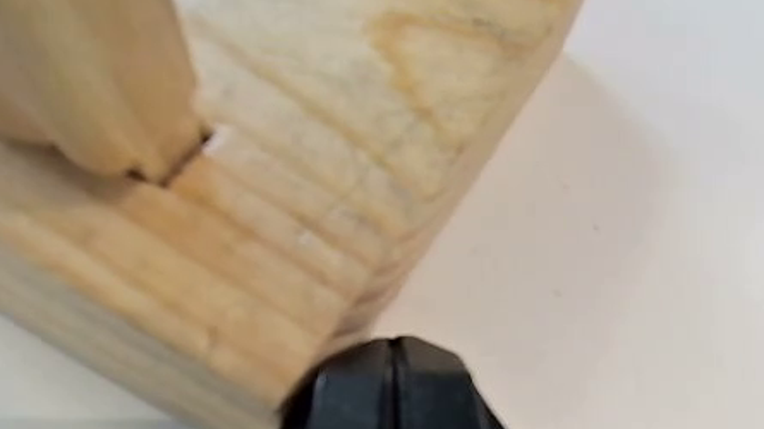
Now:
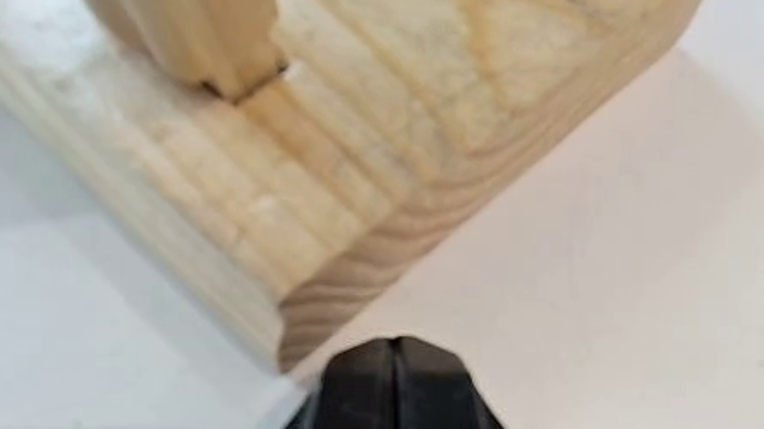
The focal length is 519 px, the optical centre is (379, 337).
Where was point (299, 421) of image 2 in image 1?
on the gripper
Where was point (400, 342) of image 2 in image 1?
on the gripper
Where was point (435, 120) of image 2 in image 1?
moved
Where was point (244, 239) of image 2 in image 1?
moved
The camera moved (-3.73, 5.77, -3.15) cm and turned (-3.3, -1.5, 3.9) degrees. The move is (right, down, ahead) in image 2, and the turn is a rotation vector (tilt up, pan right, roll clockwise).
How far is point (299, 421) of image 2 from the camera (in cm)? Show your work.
Same point in image 1: it moves with the camera, so can't triangulate
Depth by eye: about 7.6 cm
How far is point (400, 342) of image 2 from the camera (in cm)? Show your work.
Same point in image 1: it moves with the camera, so can't triangulate
Depth by eye: about 9.1 cm
